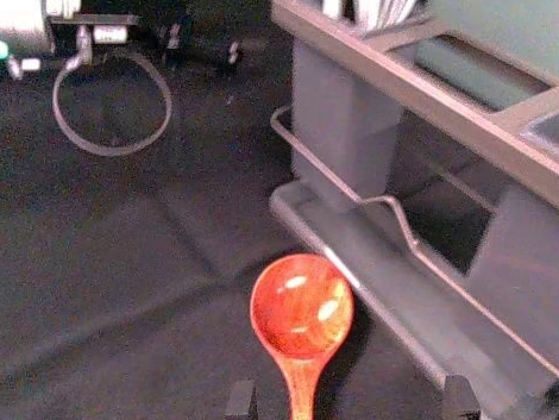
Input: How much distance separates the camera from the spoon at pixel (300, 327), in cm? Answer in a sentence.
Output: The spoon at pixel (300, 327) sits 28.0 cm from the camera.
Input: How far does point (125, 201) sit from the spoon at pixel (300, 327), in cm? Answer in a sentence.
Output: The direct distance between the spoon at pixel (300, 327) and point (125, 201) works out to 17.8 cm.
Input: point (516, 369) further from lens than point (271, 330)
Output: No.
Input: camera to point (75, 208) distance pls
I need it in cm. Answer in a sentence.
Output: Looking through the camera, point (75, 208) is about 36.7 cm away.
Input: what is distance of point (127, 8) to the camera
I need it in cm. Answer in a sentence.
Output: The distance from the camera to point (127, 8) is 34.4 cm.
Input: If you stretched a string from point (516, 369) straight to point (271, 330), how long would it be, in cm? Answer in a sentence.
Output: The distance from point (516, 369) to point (271, 330) is 13.5 cm.
